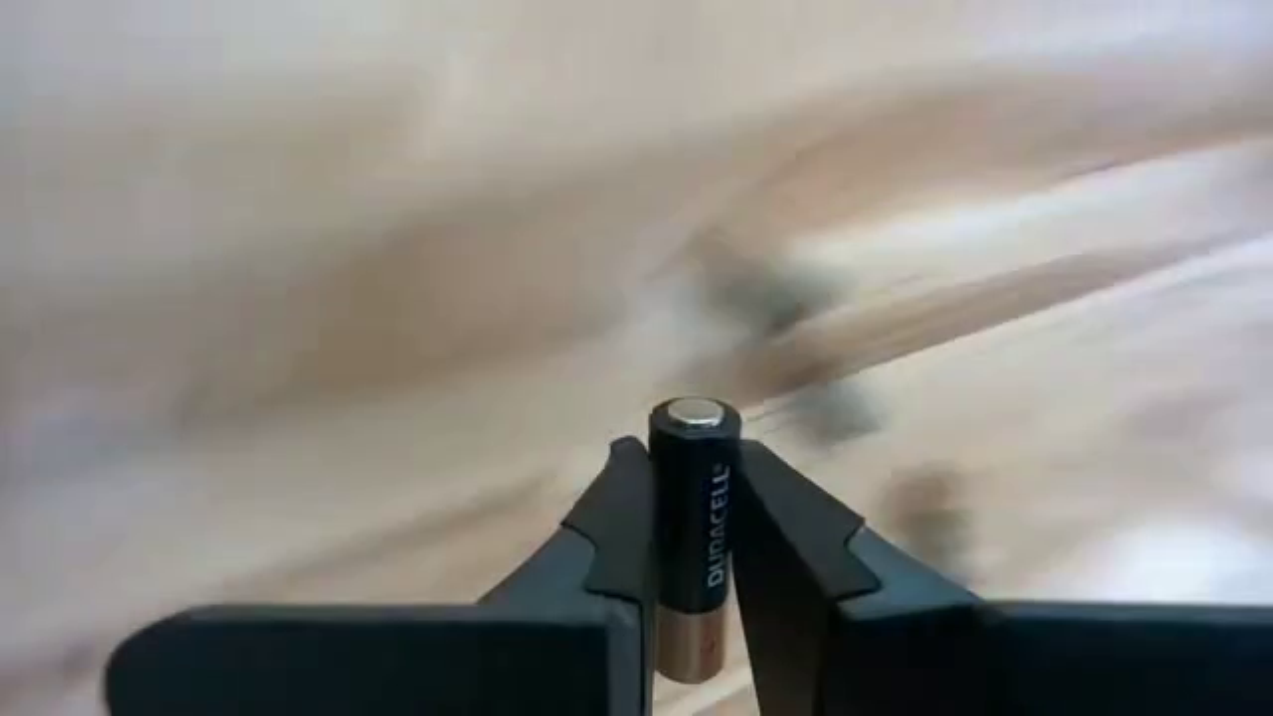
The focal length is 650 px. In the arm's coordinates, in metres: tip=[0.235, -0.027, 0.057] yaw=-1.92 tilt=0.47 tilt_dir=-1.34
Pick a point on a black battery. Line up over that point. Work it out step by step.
Black battery: at (693, 522)
Spot straight below the gripper: (569, 407)
Offset right in the picture ≈ -0.008 m (measured parallel to the ground, though from here the point appears right of the landing spot)
Offset up in the picture ≈ -0.003 m
Picture right, in the arm's axes = (cos(yaw), sin(yaw)) = (cos(-1.92), sin(-1.92)) = (-0.342, -0.940)
Picture up, in the arm's axes = (-sin(yaw), cos(yaw)) = (0.940, -0.342)
Move = offset right × picture right + offset up × picture up = -0.008 × (-0.342, -0.940) + (-0.003) × (0.940, -0.342) = (0.000, 0.009) m
New position = tip + move = (0.235, -0.027) + (0.000, 0.009) = (0.235, -0.018) m
Length of the move = √(0.000² + 0.009²) = 0.009 m
Lined up to begin with (within 0.02 m)? 0.009 < 0.02, so yes
